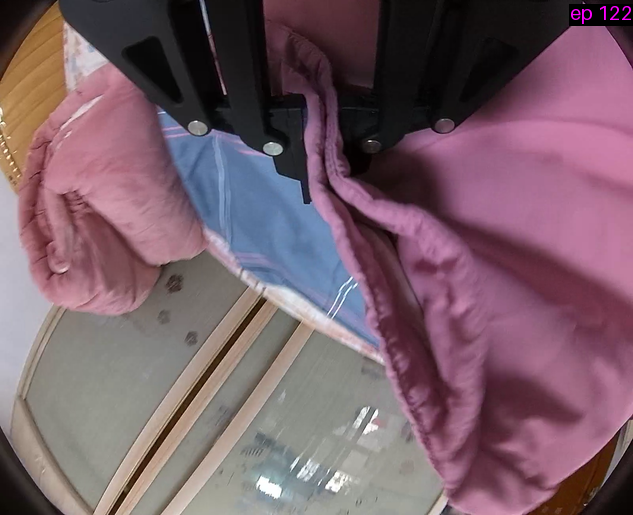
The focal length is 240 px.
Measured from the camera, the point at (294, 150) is 3 inches away.
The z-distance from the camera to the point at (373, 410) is 25 inches.
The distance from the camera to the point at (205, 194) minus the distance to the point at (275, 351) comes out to -11 inches.
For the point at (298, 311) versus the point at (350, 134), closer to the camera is the point at (350, 134).
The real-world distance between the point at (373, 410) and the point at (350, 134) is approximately 31 inches.
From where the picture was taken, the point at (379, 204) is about 3 inches away.
